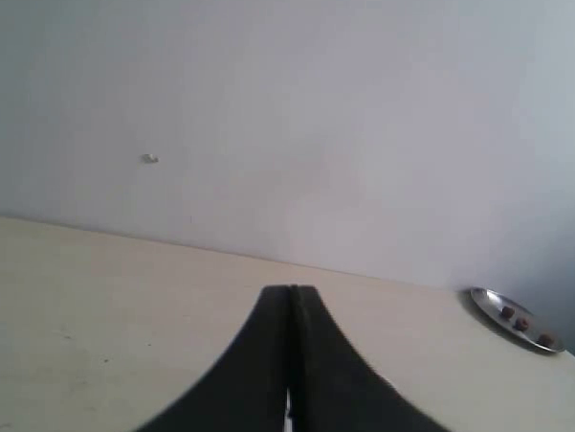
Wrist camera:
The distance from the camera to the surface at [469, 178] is 84 cm.
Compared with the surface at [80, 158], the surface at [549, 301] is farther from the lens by 44 cm.
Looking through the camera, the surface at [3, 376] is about 41 cm away.
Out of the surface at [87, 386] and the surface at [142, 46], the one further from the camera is the surface at [142, 46].
